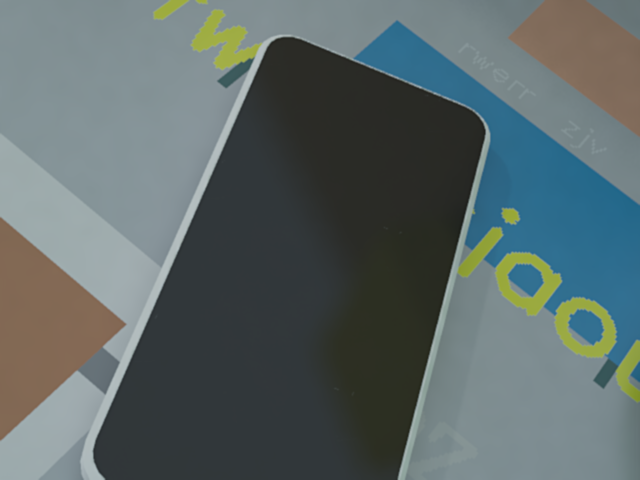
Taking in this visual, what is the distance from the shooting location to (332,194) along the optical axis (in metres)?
0.31

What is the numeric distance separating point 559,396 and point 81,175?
0.457 ft

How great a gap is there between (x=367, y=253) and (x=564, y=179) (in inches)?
3.09

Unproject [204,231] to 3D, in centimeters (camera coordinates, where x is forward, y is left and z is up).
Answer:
(29.4, 2.9, 0.2)

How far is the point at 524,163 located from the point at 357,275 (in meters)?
0.08

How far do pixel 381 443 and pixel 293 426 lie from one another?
2.2cm

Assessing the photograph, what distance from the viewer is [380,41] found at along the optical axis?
358 millimetres

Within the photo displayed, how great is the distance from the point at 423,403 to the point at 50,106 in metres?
0.13

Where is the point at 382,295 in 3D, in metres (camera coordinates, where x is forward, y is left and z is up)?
(0.298, -0.016, -0.014)

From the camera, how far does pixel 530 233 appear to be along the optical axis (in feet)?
1.09

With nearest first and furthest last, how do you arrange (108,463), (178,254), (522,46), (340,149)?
1. (108,463)
2. (178,254)
3. (340,149)
4. (522,46)

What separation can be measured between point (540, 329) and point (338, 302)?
61 mm

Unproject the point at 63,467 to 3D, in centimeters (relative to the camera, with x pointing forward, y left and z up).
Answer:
(26.0, 5.8, -5.1)

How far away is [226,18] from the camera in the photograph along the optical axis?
34.6cm

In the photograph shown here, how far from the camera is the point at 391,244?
0.31 m

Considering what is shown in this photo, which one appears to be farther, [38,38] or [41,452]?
[38,38]

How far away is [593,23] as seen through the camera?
389mm

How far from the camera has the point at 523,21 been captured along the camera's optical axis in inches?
14.96

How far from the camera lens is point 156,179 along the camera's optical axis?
308mm

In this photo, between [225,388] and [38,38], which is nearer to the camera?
[225,388]

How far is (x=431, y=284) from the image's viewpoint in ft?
1.00

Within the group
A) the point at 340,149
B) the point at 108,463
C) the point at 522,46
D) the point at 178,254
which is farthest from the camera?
the point at 522,46

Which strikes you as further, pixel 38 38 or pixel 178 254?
pixel 38 38
